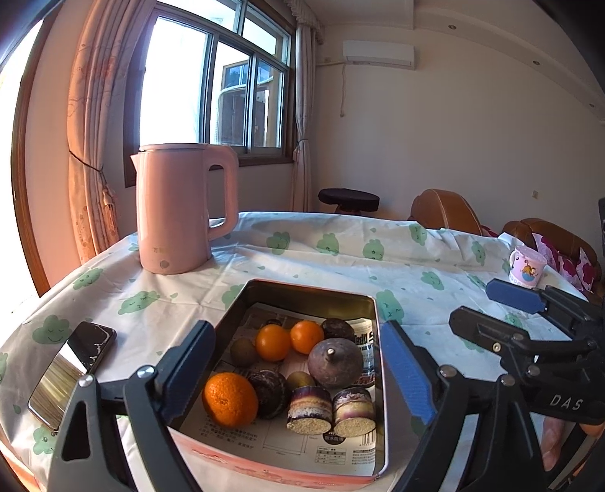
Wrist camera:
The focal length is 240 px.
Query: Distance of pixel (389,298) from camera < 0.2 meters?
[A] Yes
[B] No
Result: [B]
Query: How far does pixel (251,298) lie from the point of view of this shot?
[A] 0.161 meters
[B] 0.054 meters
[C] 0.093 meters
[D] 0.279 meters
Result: [D]
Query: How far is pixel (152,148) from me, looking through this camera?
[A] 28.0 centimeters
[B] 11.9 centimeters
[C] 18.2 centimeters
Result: [A]
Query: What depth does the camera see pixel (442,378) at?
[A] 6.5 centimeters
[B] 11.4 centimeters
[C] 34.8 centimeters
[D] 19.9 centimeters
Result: [A]
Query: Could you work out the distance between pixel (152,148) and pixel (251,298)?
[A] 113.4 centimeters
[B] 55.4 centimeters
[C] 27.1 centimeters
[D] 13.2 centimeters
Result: [C]
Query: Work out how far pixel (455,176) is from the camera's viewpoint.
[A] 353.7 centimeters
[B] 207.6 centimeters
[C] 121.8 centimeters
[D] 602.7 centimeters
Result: [B]
